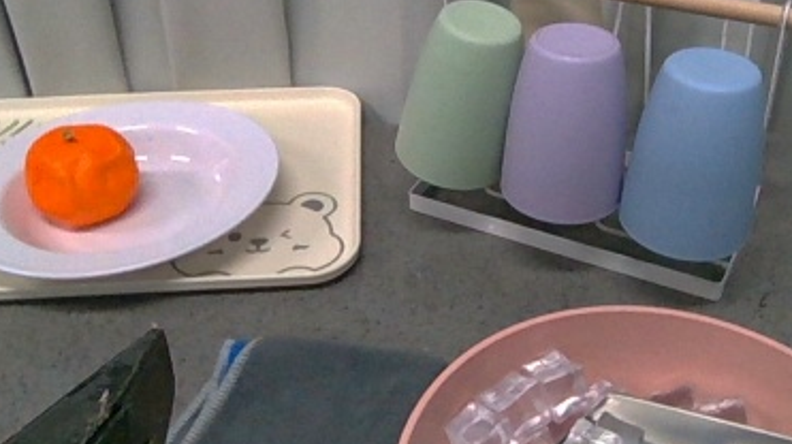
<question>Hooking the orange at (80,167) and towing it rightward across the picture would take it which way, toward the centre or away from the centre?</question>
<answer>Toward the centre</answer>
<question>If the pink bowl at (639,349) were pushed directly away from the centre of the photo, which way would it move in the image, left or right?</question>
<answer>Right</answer>
